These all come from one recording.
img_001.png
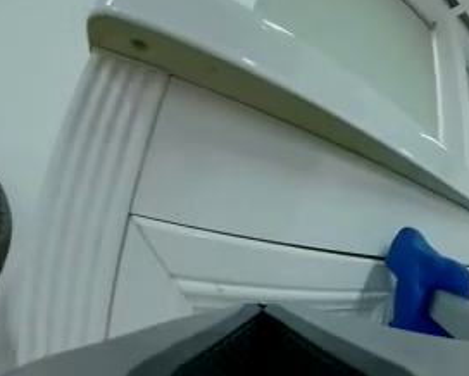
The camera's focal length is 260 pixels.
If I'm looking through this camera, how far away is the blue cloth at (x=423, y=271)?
about 19.6 centimetres
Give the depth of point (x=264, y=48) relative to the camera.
about 15.1 centimetres
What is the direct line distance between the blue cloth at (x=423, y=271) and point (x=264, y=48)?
about 23.0 centimetres
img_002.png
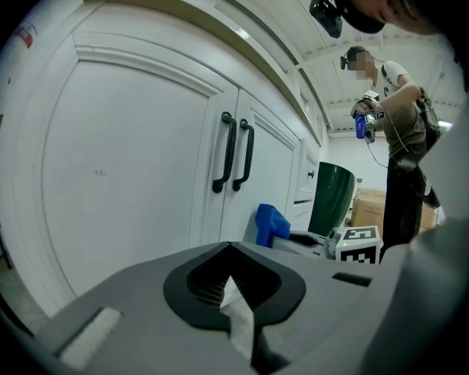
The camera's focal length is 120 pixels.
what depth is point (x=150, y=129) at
about 10.5 centimetres
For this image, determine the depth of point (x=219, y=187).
about 16.8 centimetres
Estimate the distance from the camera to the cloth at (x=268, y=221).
about 21.3 centimetres
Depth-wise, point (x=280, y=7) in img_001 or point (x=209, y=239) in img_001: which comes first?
point (x=209, y=239) in img_001
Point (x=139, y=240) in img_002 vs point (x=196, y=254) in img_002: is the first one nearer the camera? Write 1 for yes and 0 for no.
0
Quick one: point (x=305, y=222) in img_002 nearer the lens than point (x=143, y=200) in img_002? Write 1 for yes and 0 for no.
0
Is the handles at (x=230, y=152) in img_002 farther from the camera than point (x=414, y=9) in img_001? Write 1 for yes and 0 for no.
0
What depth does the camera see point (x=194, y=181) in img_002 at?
about 15.0 centimetres
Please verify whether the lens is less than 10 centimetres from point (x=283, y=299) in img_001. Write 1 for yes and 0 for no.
0
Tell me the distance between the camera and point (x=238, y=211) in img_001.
about 17.7 centimetres
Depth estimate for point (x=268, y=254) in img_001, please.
about 18.4 centimetres
